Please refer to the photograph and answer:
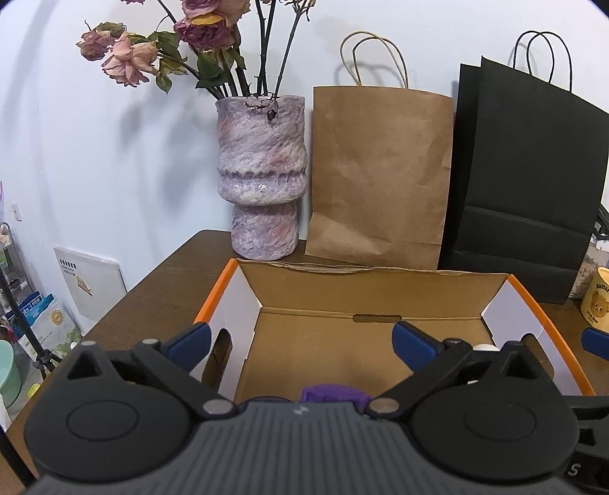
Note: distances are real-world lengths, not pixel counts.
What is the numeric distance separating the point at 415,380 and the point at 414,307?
0.860 ft

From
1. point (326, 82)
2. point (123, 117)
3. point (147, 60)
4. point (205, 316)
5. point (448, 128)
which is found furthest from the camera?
point (123, 117)

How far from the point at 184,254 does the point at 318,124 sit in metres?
0.299

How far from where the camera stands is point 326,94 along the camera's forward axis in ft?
1.199

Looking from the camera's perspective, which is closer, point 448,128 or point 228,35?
point 228,35

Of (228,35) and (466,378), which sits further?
(228,35)

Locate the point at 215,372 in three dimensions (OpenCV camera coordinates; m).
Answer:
(-0.069, 0.094, 0.207)

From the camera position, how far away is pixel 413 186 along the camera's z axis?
0.365 m

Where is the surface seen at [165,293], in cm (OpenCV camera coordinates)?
(-18.6, 5.4, 35.3)

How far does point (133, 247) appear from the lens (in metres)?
0.654

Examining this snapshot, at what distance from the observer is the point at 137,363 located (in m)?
0.078

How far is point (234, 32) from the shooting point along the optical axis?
236 mm

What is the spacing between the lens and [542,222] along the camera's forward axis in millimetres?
294

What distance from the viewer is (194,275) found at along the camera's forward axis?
395 mm

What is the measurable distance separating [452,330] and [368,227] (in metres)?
0.190

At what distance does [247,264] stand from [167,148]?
373 mm

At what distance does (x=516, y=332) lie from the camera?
0.240 m

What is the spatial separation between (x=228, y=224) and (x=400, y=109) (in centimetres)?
37.8

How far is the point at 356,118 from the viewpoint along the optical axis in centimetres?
36.1

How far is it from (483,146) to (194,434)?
1.256 feet

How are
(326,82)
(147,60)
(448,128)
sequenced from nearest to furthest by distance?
(147,60) < (448,128) < (326,82)

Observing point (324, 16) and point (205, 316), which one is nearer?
point (205, 316)

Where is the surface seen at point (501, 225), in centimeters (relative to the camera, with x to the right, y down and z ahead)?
(27.0, -3.9, 31.5)
